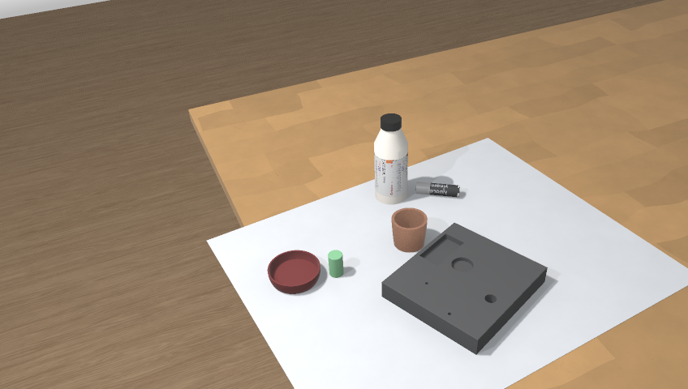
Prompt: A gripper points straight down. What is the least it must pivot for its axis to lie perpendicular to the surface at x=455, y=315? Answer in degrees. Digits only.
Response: 1

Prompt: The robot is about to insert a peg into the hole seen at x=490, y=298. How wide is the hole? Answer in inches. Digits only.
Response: 0.6

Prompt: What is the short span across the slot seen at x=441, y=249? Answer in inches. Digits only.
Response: 1.2

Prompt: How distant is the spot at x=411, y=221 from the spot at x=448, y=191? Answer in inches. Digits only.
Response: 4.0

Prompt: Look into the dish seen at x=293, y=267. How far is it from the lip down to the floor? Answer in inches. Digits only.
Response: 0.5

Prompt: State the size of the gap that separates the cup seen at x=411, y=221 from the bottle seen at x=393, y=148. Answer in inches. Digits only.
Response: 2.6

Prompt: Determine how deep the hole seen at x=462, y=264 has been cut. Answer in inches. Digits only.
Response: 0.2

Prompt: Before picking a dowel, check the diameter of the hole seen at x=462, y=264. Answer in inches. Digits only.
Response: 1.1

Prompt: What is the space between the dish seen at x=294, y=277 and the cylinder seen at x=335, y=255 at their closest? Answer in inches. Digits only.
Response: 0.4

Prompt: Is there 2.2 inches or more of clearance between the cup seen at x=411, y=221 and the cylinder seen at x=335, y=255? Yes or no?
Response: Yes.

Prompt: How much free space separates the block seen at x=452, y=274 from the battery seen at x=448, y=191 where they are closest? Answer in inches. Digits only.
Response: 3.4

